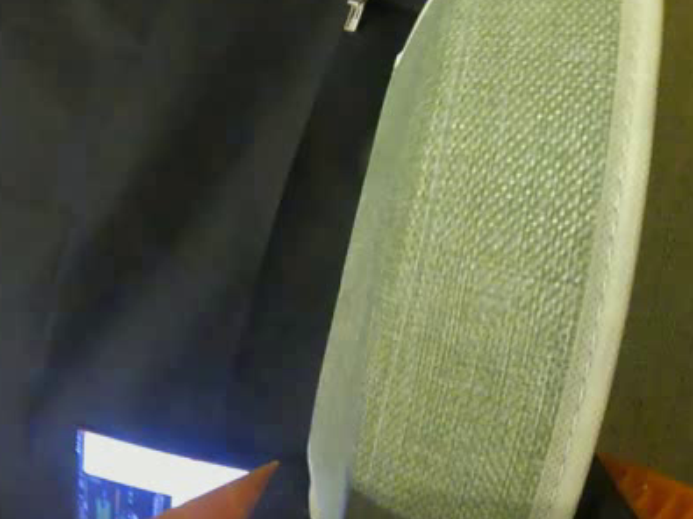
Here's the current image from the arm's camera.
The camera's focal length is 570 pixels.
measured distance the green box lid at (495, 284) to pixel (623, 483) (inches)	2.7
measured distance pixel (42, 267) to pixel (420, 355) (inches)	43.7
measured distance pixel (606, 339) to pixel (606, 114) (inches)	2.0
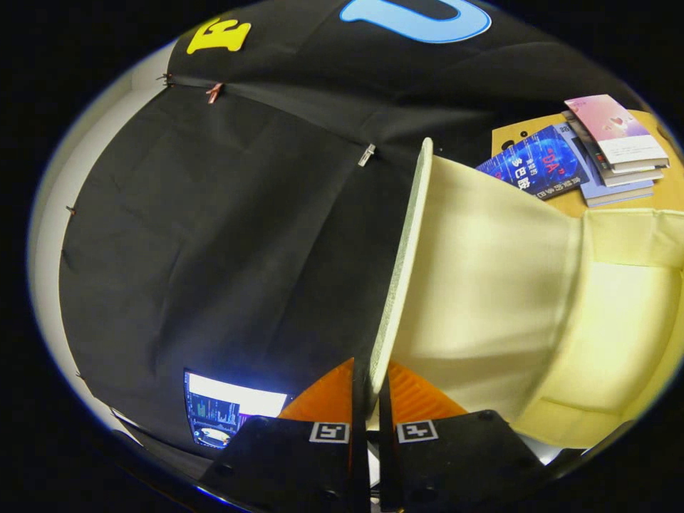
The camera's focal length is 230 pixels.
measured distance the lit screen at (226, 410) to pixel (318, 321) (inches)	19.5
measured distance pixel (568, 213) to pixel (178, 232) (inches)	40.3
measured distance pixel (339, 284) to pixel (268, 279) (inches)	9.4
